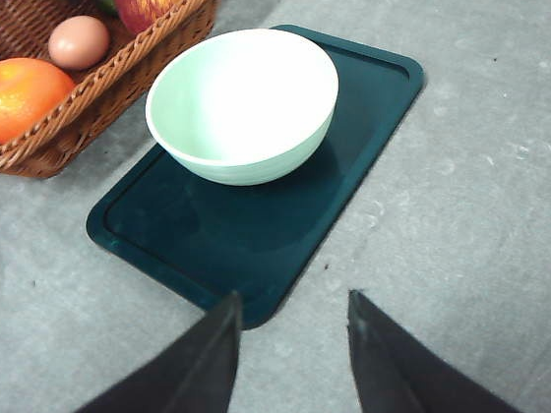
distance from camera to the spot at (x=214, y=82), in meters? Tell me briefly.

The spot at (x=214, y=82) is at a depth of 0.353 meters.

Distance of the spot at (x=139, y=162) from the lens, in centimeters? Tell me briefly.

The range from the camera to the spot at (x=139, y=162) is 36.2 centimeters.

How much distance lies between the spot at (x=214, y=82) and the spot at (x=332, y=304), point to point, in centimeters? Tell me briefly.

The Euclidean distance from the spot at (x=214, y=82) to the spot at (x=332, y=304) measures 19.5 centimeters.

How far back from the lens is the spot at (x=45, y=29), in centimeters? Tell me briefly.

In camera coordinates, the spot at (x=45, y=29) has a depth of 45.9 centimeters.

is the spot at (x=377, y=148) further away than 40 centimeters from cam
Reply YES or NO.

NO

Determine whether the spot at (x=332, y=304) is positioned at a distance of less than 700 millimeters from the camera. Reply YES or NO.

YES

